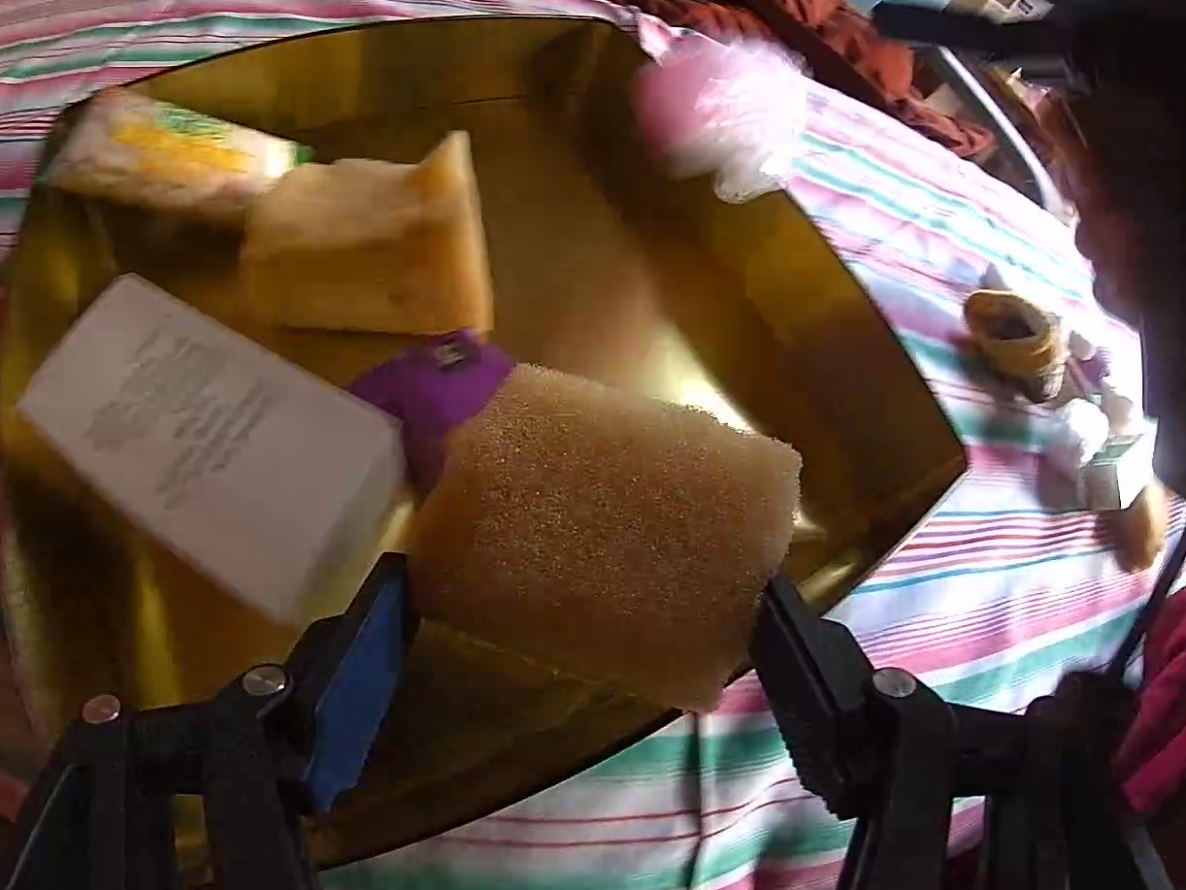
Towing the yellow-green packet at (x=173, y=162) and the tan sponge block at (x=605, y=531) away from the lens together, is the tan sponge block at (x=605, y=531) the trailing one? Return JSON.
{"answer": "yes"}

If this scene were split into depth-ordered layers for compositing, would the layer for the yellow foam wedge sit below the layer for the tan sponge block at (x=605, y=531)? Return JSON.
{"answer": "yes"}

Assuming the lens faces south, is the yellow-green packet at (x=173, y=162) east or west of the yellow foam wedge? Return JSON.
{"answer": "east"}

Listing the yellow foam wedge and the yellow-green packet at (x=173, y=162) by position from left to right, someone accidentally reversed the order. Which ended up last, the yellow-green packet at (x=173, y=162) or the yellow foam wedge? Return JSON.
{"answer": "the yellow-green packet"}

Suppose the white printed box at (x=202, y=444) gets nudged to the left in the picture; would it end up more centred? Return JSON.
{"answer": "no"}

